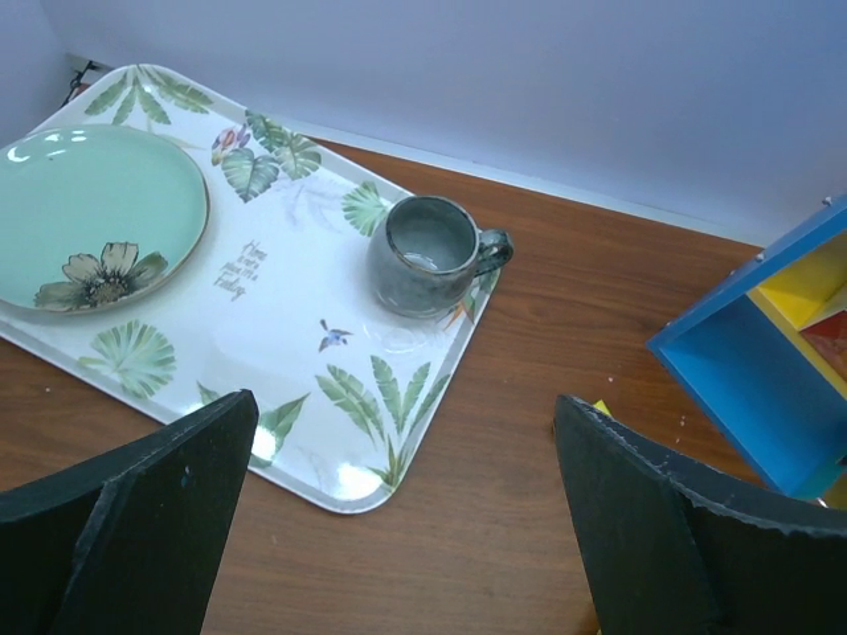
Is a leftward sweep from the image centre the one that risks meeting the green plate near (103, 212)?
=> Yes.
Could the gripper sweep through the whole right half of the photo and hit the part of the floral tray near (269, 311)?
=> No.
